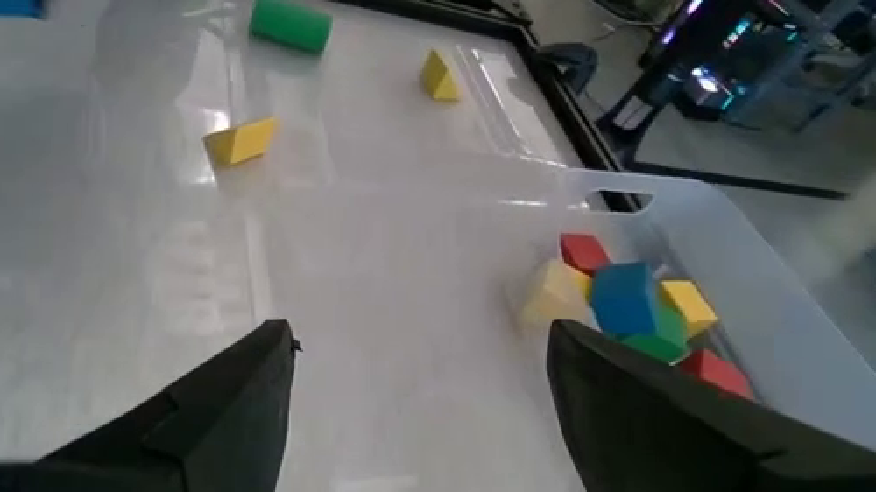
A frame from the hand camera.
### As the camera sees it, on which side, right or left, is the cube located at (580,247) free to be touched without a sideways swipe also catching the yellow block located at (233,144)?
Right

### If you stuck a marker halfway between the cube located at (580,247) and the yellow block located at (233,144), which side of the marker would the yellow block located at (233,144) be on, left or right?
Left

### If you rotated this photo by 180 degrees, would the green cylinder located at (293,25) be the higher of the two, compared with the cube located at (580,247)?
No

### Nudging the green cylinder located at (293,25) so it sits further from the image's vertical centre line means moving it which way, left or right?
Left

